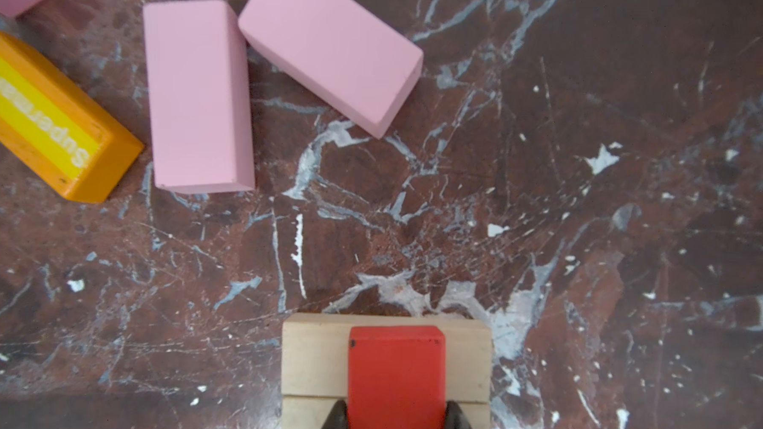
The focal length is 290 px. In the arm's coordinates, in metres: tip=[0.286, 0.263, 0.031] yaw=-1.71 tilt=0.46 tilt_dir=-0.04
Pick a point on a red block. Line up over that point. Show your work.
Red block: pixel (394, 368)
Spot straight below the gripper: (389, 414)
Offset right in the picture ~ 0.002 m
Offset up in the picture ~ 0.017 m
Picture right, in the arm's axes = (cos(yaw), sin(yaw)) = (cos(-1.71), sin(-1.71)) = (-0.139, -0.990)
Picture up, in the arm's axes = (-sin(yaw), cos(yaw)) = (0.990, -0.139)
Move = offset right * picture right + offset up * picture up = 0.002 * (-0.139, -0.990) + 0.017 * (0.990, -0.139) = (0.017, -0.004) m
New position = tip + move = (0.286, 0.263) + (0.017, -0.004) = (0.303, 0.259) m
Distance to move = sqrt(0.017**2 + (-0.004)**2) = 0.017 m
Already lined up (within 0.02 m)? 0.017 < 0.02, so yes
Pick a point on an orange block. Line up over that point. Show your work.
Orange block: pixel (52, 125)
Spot straight below the gripper: (389, 414)
Offset right in the picture ~ -0.120 m
Offset up in the picture ~ 0.092 m
Picture right, in the arm's axes = (cos(yaw), sin(yaw)) = (cos(-1.71), sin(-1.71)) = (-0.139, -0.990)
Picture up, in the arm's axes = (-sin(yaw), cos(yaw)) = (0.990, -0.139)
Move = offset right * picture right + offset up * picture up = -0.120 * (-0.139, -0.990) + 0.092 * (0.990, -0.139) = (0.108, 0.106) m
New position = tip + move = (0.286, 0.263) + (0.108, 0.106) = (0.394, 0.369) m
Distance to move = sqrt(0.108**2 + 0.106**2) = 0.151 m
Already lined up (within 0.02 m)? 0.151 >= 0.02, so no
